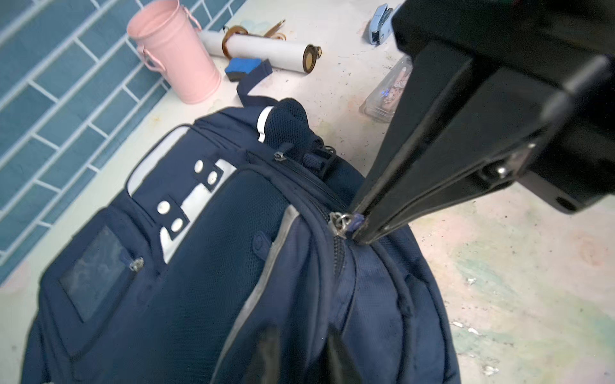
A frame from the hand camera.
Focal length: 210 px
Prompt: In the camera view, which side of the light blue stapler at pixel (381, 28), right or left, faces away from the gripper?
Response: right

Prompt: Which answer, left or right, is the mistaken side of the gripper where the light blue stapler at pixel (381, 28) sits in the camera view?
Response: left

